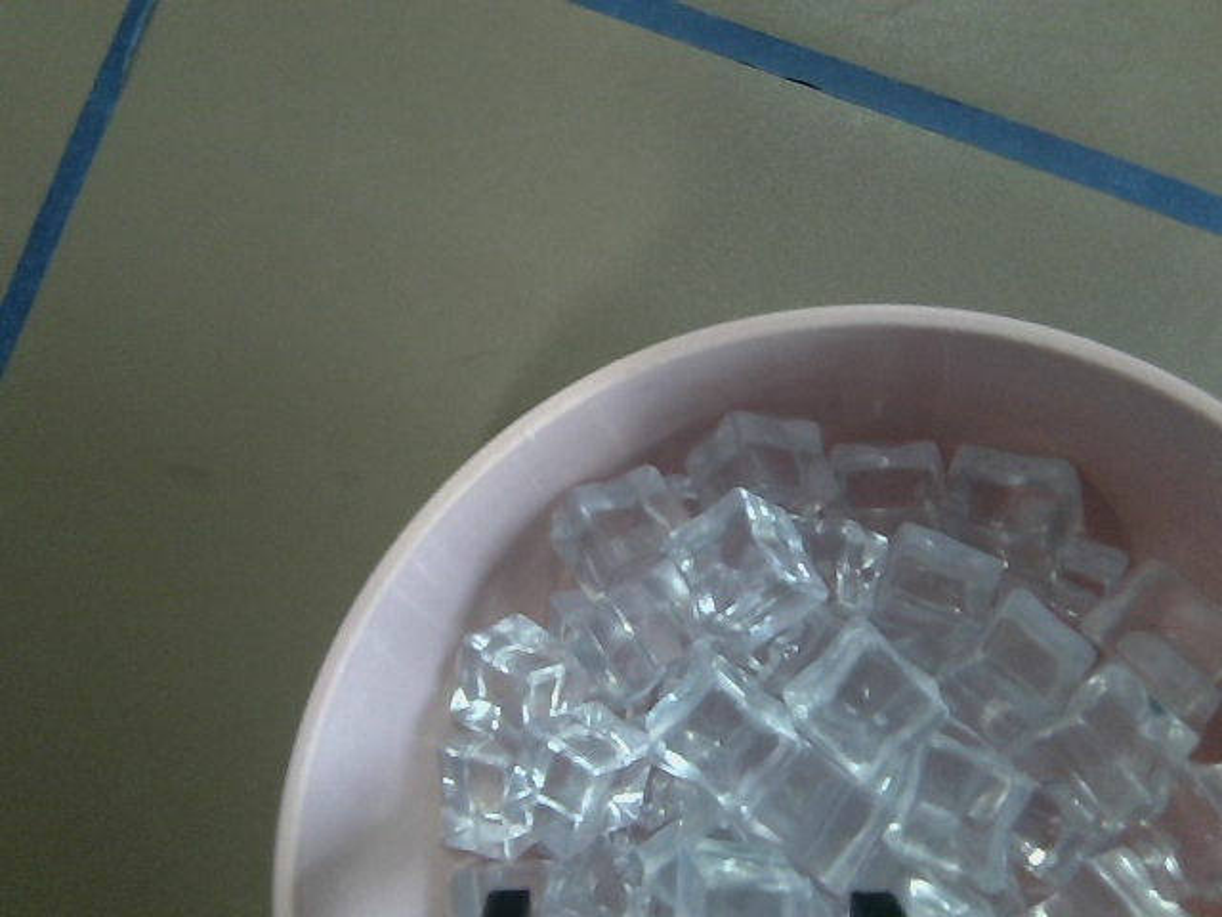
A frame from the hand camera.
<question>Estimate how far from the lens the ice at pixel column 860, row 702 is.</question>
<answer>It's 7.1 inches away.</answer>
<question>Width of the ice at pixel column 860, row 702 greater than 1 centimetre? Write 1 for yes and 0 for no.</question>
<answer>1</answer>
